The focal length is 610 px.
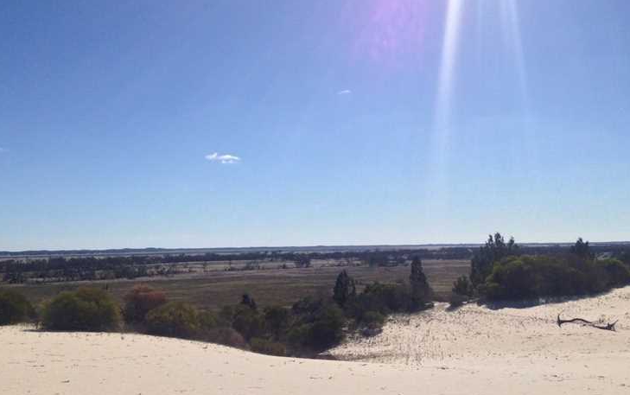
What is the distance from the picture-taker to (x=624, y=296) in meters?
43.2

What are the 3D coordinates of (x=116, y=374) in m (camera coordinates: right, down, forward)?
(-4.39, 3.91, 13.32)

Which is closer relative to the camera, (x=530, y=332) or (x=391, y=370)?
(x=391, y=370)

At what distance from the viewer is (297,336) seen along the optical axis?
3301 centimetres

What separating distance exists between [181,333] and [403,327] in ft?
54.3

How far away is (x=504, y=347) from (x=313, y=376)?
1711 cm

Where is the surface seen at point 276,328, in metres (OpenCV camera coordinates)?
(-2.21, 7.61, 35.23)

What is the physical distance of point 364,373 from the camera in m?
14.8

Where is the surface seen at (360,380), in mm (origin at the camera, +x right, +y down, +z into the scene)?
(1032, 4132, 13614)

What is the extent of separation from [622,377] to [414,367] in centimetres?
520

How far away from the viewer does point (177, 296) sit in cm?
6535

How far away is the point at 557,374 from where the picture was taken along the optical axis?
48.9 feet

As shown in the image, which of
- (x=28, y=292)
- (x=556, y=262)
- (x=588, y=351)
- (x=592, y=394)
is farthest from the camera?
(x=28, y=292)

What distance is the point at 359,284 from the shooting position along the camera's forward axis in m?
78.4

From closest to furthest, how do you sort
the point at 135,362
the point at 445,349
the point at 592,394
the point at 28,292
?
1. the point at 592,394
2. the point at 135,362
3. the point at 445,349
4. the point at 28,292

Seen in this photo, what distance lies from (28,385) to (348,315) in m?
27.7

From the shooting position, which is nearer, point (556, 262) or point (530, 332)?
point (530, 332)

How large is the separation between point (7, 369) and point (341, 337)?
73.9 feet

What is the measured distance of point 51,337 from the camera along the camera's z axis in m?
19.2

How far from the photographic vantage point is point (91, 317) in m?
22.9

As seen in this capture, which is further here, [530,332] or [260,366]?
[530,332]

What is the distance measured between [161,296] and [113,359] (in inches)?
653

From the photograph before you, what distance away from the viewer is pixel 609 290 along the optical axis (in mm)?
46940
